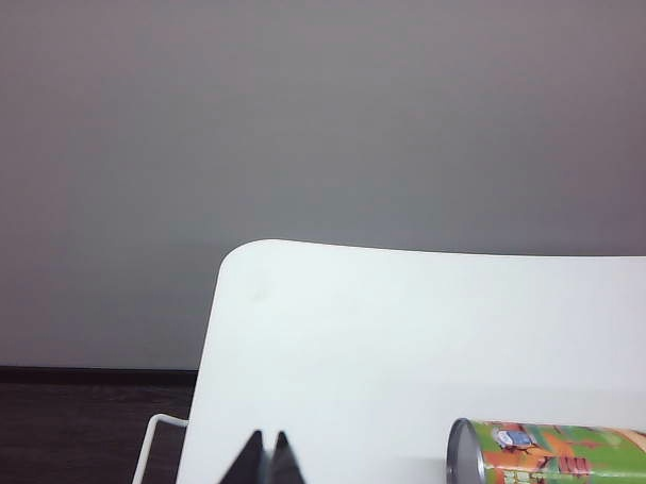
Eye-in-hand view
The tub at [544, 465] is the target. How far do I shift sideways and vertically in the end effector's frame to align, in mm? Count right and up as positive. [124, -132]
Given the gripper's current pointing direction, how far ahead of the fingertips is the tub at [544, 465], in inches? 3.9
